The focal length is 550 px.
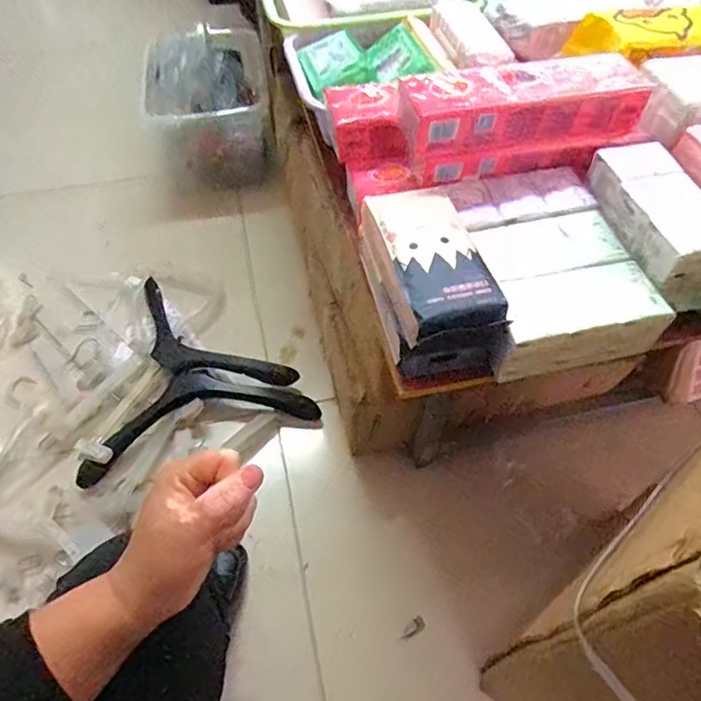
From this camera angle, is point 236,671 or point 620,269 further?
point 236,671

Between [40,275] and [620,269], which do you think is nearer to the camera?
[620,269]

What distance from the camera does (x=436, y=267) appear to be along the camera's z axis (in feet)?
1.694

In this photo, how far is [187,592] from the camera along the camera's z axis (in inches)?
14.63

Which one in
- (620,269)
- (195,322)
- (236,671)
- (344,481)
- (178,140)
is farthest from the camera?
(178,140)

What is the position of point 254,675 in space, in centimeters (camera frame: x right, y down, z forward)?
(-13.6, 46.0, 78.6)

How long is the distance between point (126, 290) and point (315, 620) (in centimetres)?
79.5

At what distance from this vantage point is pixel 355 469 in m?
0.985

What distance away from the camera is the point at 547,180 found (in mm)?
626

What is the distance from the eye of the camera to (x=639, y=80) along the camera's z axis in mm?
612

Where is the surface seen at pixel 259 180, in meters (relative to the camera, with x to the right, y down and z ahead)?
(-0.251, -0.473, 1.538)

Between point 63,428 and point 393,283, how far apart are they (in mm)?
754

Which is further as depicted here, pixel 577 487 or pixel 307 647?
pixel 577 487

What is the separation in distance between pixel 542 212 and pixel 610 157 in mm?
90

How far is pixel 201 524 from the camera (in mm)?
351

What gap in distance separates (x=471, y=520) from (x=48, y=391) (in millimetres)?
817

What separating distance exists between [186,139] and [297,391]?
788 mm

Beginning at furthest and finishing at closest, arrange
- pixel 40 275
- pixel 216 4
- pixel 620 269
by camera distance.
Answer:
pixel 216 4 > pixel 40 275 > pixel 620 269

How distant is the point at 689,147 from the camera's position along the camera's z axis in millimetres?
589

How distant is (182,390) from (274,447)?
0.205 metres

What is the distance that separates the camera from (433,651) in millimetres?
825

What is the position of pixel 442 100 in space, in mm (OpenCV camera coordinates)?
(94, -256, 567)

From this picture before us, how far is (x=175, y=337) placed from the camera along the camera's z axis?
1.126m
